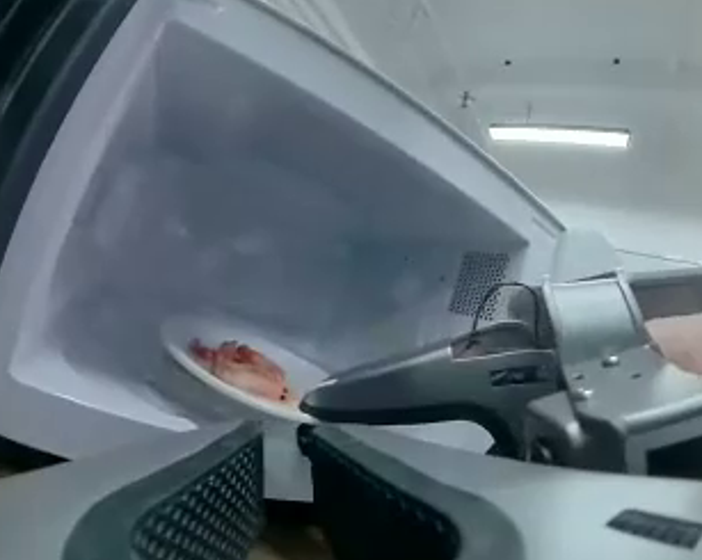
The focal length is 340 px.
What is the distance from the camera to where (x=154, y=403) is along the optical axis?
14.6 cm

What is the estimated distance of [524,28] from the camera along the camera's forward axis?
2.493 meters

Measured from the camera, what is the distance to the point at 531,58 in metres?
2.794

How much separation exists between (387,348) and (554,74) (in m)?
3.686

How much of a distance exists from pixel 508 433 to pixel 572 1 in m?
3.445

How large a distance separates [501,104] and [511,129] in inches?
27.63

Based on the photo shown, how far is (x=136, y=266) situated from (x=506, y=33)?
3.580 m

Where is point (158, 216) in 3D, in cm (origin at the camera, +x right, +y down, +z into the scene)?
(-20.5, -6.7, 32.9)

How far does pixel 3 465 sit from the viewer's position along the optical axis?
0.095 meters

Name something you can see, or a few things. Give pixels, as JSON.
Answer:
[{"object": "plate", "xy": [213, 366]}]

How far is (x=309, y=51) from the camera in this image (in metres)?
0.145

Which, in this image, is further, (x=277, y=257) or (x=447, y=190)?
(x=277, y=257)

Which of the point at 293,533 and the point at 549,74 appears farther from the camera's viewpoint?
the point at 549,74

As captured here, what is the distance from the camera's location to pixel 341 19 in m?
2.004

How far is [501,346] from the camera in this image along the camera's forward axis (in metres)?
0.140

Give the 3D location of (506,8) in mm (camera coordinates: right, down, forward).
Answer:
(1406, -2250, 2353)

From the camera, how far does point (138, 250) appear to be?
0.323 metres

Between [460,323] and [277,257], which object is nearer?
[460,323]
